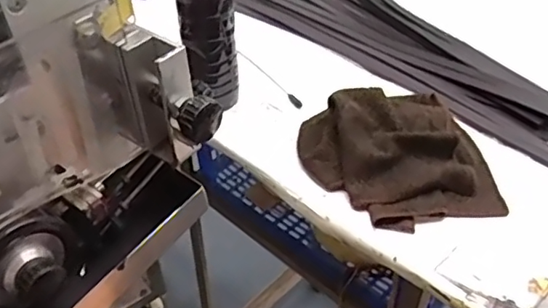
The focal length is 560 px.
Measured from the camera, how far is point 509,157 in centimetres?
58.1

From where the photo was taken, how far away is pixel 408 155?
0.57 m

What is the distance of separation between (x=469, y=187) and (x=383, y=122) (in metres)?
0.11

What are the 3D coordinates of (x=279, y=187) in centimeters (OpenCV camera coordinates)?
(0.6, 3.4, 57.3)

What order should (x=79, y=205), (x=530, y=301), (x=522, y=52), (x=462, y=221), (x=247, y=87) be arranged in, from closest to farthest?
(x=79, y=205)
(x=530, y=301)
(x=462, y=221)
(x=247, y=87)
(x=522, y=52)

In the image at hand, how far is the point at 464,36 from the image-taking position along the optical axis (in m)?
1.08

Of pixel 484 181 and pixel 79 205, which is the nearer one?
pixel 79 205

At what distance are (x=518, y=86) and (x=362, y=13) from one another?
255 mm

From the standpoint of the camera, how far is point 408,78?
67.9 centimetres

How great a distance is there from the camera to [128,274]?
365 millimetres

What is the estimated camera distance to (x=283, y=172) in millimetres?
578

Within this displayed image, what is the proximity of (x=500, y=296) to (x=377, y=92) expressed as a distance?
24.9 cm

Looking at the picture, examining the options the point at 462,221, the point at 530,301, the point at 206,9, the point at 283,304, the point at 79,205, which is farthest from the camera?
the point at 283,304

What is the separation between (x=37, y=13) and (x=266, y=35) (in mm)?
540

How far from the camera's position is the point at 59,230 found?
12.69 inches

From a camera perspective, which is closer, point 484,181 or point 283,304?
point 484,181

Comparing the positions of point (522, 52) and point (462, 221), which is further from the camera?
point (522, 52)

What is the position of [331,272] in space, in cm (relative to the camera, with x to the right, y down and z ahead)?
(8.9, 18.5, 86.9)

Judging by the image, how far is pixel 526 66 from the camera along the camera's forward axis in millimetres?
1079

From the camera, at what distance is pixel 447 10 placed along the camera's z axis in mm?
1036

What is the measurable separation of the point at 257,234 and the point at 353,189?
42.8 centimetres

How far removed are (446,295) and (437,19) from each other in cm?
73.0

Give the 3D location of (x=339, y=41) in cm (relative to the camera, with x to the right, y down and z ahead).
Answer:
(8.7, -15.0, 74.7)
